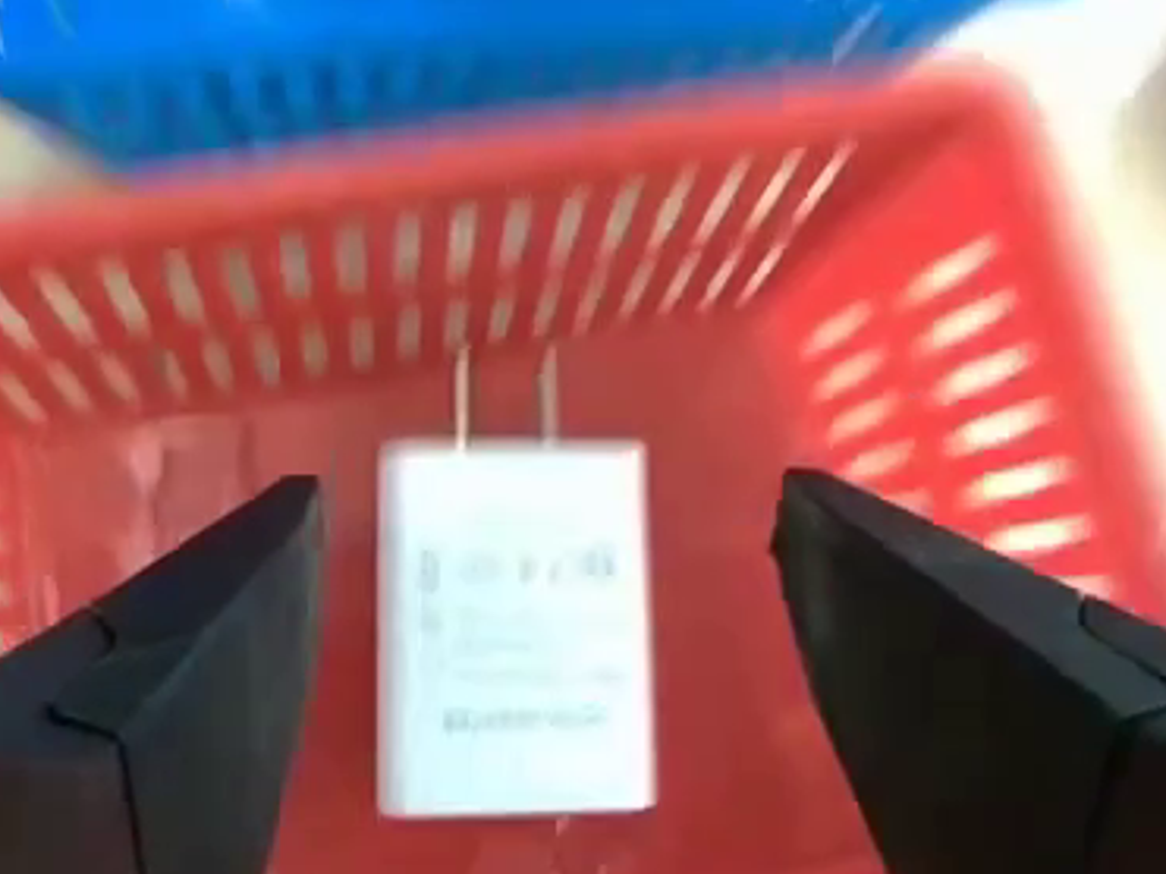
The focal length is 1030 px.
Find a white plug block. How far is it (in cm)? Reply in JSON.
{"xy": [513, 554], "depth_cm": 13.9}
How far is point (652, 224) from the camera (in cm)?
14.0
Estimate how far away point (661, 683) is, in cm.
15.8
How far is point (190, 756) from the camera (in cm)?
6.8
